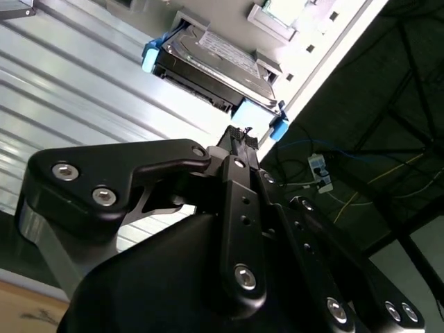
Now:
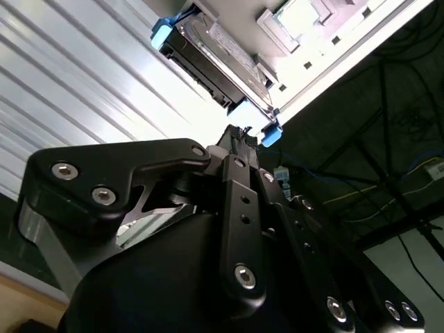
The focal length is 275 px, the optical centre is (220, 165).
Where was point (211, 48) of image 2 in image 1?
[200, 58]
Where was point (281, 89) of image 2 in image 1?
[288, 78]
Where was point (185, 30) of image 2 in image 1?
[173, 47]
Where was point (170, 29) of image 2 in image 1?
[157, 51]
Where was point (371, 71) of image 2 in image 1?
[390, 35]
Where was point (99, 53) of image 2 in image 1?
[109, 86]
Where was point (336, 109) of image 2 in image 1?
[360, 83]
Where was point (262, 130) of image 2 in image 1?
[270, 125]
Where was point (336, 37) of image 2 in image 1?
[334, 13]
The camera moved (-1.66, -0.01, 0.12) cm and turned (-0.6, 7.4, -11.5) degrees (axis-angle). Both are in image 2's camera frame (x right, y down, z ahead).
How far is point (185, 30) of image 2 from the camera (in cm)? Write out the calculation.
Same point in image 1: (173, 47)
Lens distortion: small
Corrected for the turn = (173, 47) rotated by (0.6, -7.4, 11.5) degrees = (161, 30)
Shift in x = 161 - 185 = -24 px
Pixels from centre = 161 - 220 = -59 px
Depth = (focal length × move right - pixels from centre × move ahead) / shift = (275 × (-1.66) - (-59) × 0.12) / (-24) = (-456.5 - (-7.08)) / (-24) = -449.42 / (-24) = 18.7 cm
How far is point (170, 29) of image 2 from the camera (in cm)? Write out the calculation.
Same point in image 1: (157, 51)
Lens distortion: small
Corrected for the turn = (157, 51) rotated by (0.6, -7.4, 11.5) degrees = (144, 29)
Shift in x = 144 - 170 = -26 px
Pixels from centre = 144 - 220 = -76 px
Depth = (focal length × move right - pixels from centre × move ahead) / shift = (275 × (-1.66) - (-76) × 0.12) / (-26) = (-456.5 - (-9.12)) / (-26) = -447.38 / (-26) = 17.2 cm
